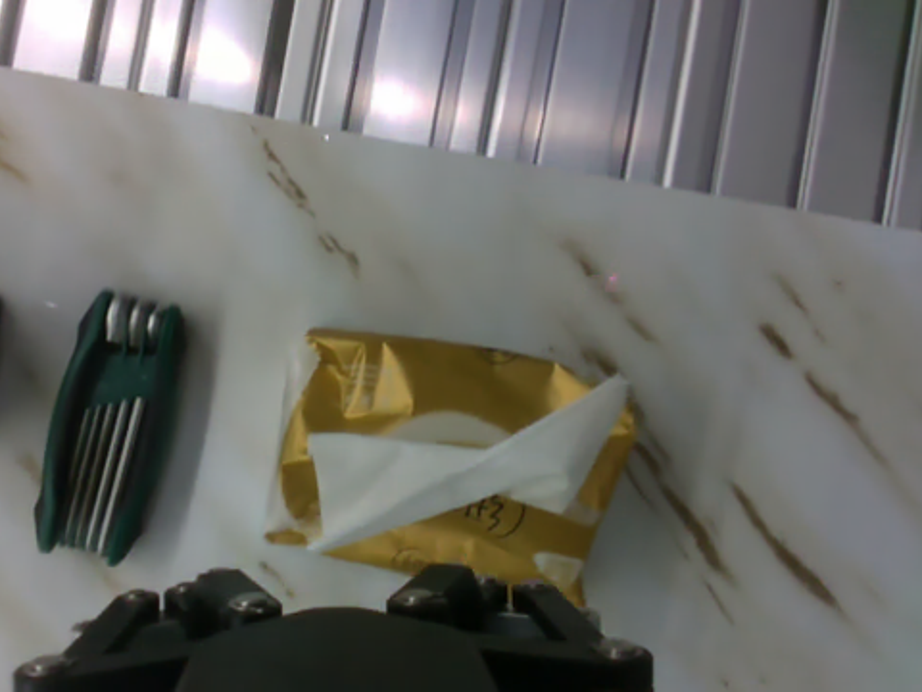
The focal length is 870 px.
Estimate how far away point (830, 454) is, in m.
0.38
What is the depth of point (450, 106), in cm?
38.7
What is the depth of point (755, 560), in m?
0.38
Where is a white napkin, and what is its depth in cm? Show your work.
Pixel: (392, 481)
Edges: (319, 495), (606, 441)
Size in pixels = sqrt((606 - 319)^2 + (495 - 441)^2) = 292 px
True size ≈ 10.0 cm
Distance from the camera = focal length * true size / size in pixels = 870 * 10.0 / 292 = 29.8 cm
